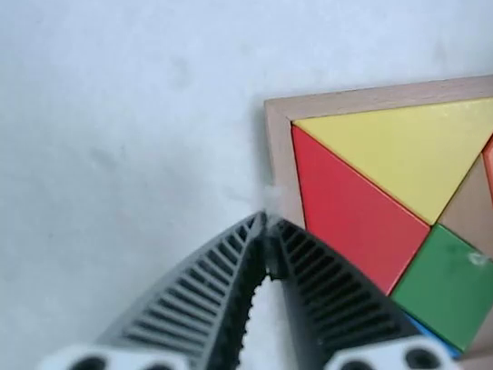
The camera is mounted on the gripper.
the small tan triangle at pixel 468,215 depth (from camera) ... 0.158 m.
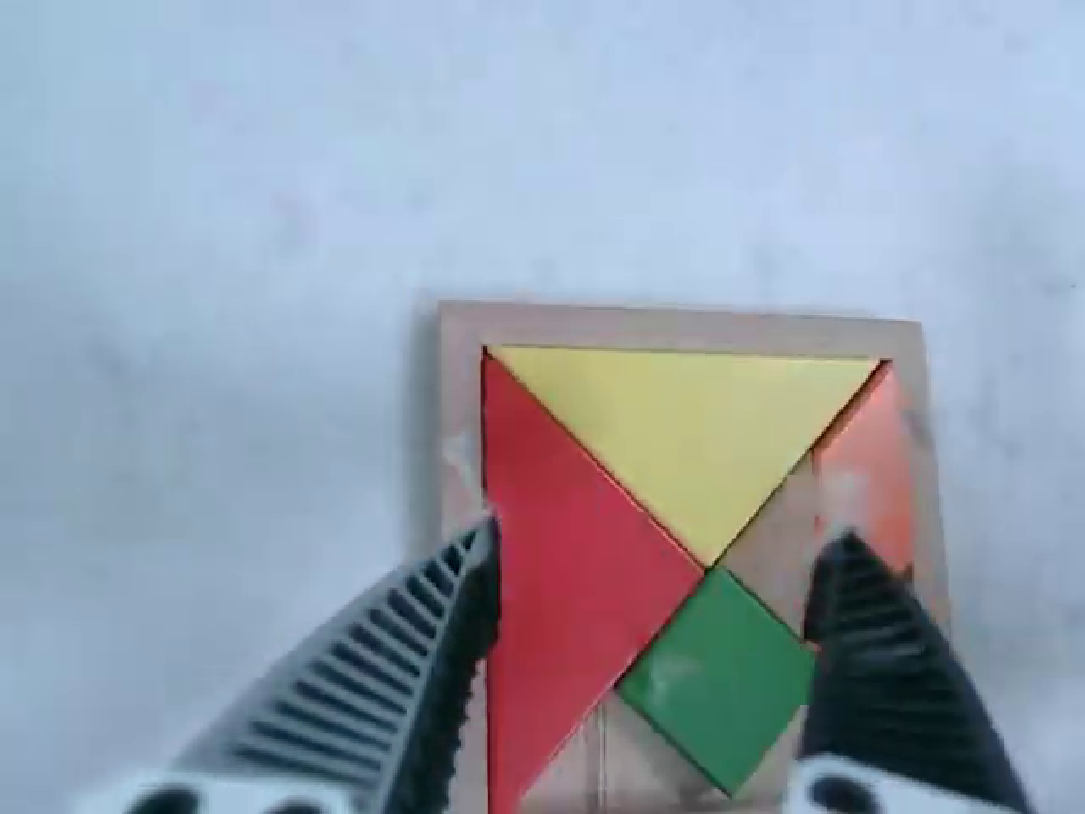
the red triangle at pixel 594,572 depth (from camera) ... 0.158 m.
